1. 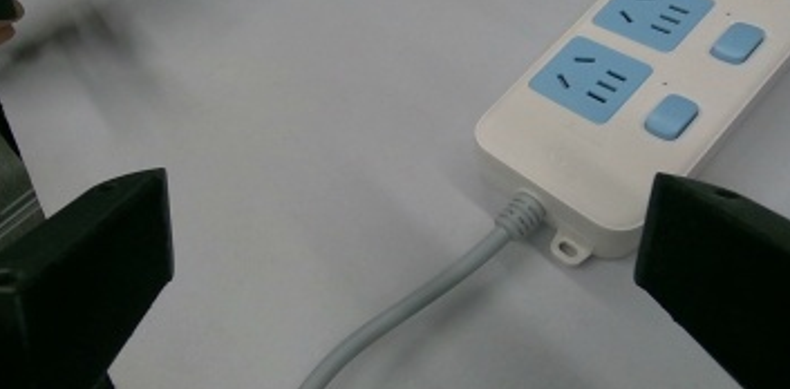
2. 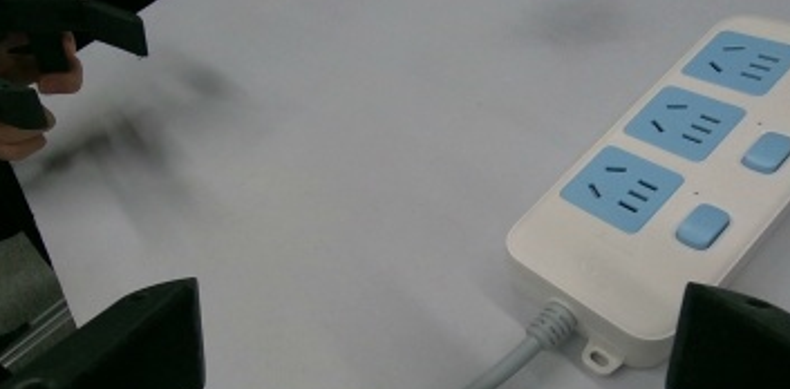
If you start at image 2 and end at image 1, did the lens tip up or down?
down

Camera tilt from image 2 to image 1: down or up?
down

